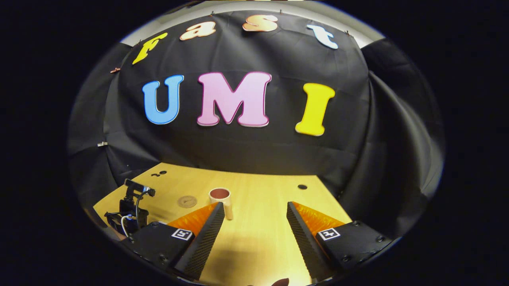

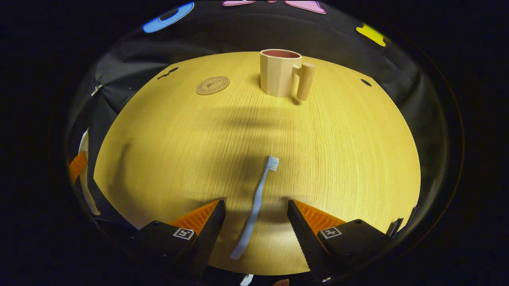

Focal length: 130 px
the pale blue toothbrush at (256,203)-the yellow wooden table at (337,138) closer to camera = the pale blue toothbrush
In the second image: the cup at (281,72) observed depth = 18.6 centimetres
